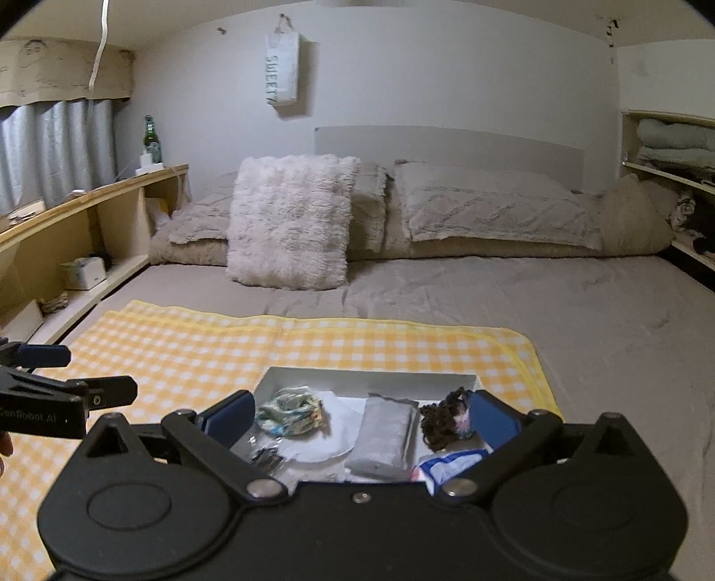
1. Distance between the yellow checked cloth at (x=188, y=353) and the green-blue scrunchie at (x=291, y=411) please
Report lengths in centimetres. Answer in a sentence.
From the yellow checked cloth at (x=188, y=353) to the green-blue scrunchie at (x=291, y=411) it is 32.8 cm.
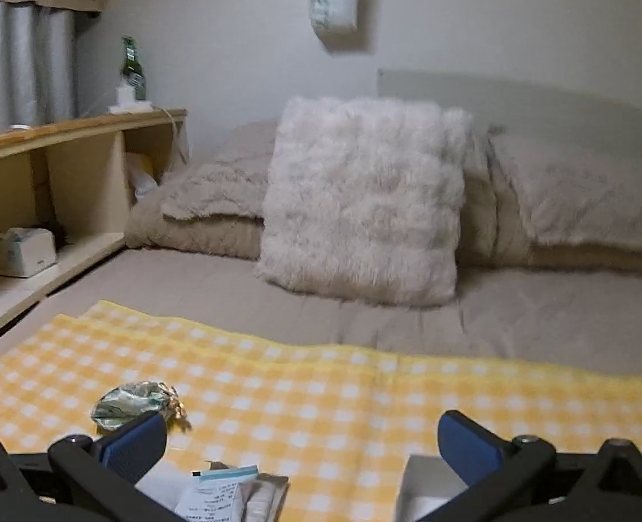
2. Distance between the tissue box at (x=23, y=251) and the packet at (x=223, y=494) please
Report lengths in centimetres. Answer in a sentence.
From the tissue box at (x=23, y=251) to the packet at (x=223, y=494) it is 65.2 cm.
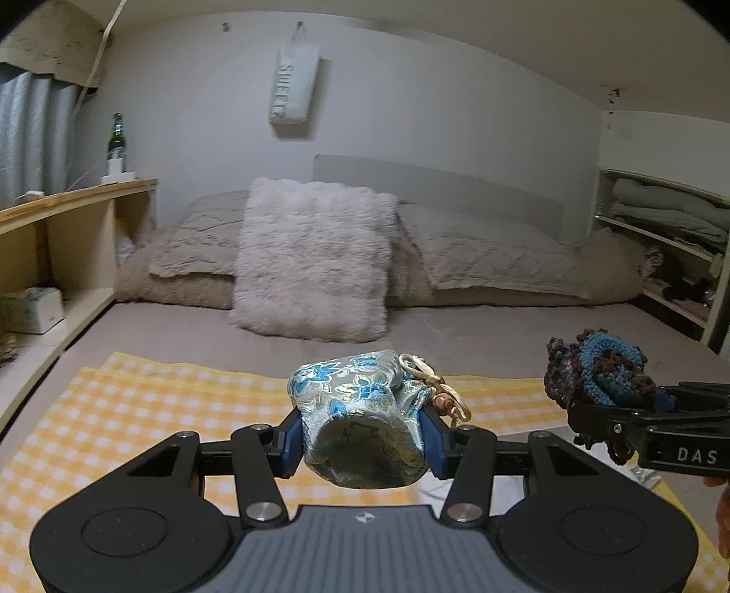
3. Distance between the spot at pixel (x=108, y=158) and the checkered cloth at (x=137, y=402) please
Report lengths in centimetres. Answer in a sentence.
From the spot at pixel (x=108, y=158) to the checkered cloth at (x=137, y=402) it is 91.6 cm.
